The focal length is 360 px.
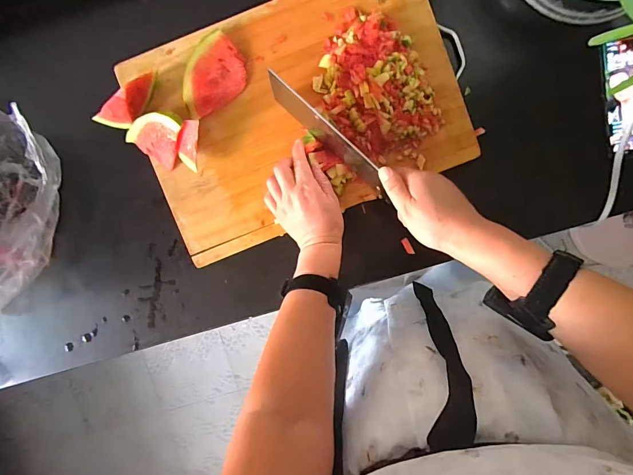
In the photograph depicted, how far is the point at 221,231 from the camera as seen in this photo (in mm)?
514

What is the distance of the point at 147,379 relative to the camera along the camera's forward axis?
139.3cm

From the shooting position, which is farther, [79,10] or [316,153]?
[79,10]

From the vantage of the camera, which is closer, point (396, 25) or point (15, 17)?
point (396, 25)

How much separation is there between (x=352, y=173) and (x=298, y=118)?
10.5cm

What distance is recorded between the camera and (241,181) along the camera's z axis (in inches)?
19.85

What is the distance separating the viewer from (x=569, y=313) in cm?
29.8

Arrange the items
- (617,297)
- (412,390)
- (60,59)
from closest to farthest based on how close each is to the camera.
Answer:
(617,297) → (412,390) → (60,59)

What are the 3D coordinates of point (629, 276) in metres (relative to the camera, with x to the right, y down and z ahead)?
(1.220, 0.150, 1.410)

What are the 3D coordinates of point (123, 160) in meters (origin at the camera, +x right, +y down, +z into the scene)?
(-0.272, -0.109, 0.511)

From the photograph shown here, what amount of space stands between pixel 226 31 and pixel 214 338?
3.678 feet

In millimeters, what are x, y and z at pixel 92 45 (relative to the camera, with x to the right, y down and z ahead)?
(-419, -359, 676)

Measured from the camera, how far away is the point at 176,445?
4.685ft

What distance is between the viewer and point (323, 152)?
48.3 cm

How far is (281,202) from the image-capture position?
18.57 inches

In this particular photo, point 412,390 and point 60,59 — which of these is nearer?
point 412,390

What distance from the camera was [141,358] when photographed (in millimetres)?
1361

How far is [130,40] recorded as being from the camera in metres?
0.739

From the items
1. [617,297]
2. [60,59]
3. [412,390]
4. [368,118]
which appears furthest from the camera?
[60,59]

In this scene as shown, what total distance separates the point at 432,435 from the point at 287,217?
0.292 metres

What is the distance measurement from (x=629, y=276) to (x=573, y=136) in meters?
1.235

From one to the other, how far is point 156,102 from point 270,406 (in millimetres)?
420

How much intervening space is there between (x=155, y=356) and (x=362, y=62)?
1297 millimetres
